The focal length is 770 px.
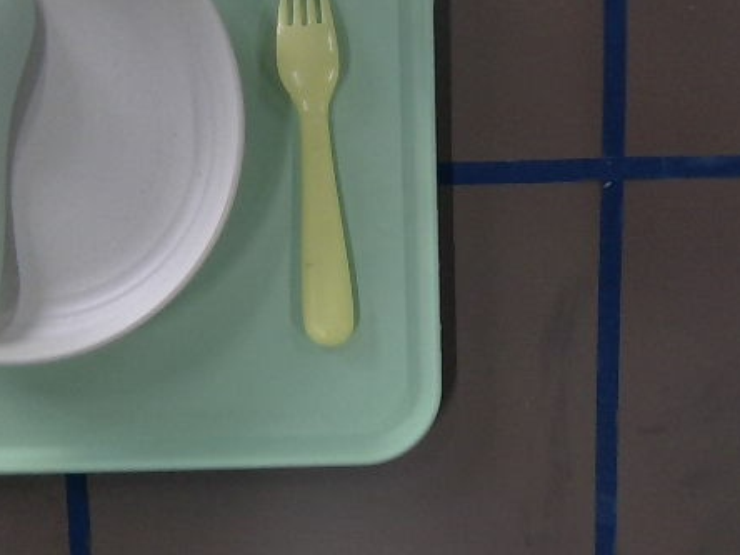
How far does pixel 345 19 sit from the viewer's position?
0.34 meters

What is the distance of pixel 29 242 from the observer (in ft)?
1.15

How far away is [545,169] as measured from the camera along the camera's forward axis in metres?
0.34

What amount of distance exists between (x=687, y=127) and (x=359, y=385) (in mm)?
183

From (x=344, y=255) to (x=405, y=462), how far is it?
0.10 m

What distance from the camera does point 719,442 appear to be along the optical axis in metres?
0.34

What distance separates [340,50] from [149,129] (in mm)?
89

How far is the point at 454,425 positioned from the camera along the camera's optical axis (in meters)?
0.35

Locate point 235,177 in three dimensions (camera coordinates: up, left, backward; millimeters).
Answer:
(40, 54, -318)

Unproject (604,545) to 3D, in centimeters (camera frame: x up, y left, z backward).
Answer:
(-12.4, -10.8, -34.5)

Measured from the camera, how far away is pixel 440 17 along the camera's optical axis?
33.8 cm

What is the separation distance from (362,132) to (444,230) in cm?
5.5

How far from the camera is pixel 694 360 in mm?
337

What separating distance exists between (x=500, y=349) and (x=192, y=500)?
15.7 centimetres

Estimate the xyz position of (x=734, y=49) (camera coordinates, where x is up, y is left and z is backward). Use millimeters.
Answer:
(98, -156, -328)

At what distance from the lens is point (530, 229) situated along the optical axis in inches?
13.34

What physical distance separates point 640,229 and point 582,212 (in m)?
0.03

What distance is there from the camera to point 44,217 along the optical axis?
0.35 m
